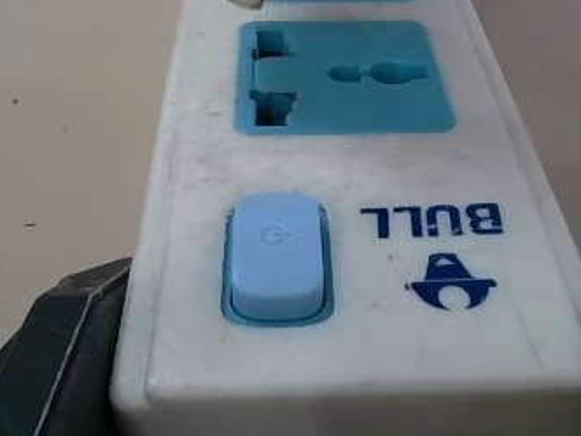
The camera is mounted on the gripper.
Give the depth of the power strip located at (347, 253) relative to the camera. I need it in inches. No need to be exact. 3 inches
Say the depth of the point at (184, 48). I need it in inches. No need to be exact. 5 inches
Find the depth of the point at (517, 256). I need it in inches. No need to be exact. 3 inches
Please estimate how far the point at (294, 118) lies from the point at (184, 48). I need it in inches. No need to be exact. 1 inch
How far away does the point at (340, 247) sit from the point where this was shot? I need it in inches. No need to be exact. 3 inches
